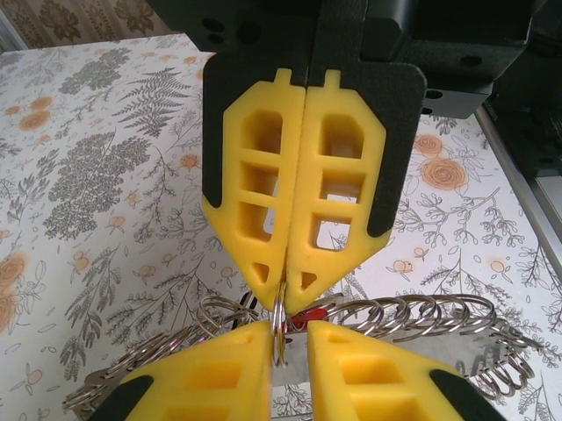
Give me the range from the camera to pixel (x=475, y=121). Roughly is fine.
35 cm

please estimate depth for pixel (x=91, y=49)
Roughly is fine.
56 cm

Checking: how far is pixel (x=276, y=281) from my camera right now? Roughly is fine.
9 cm

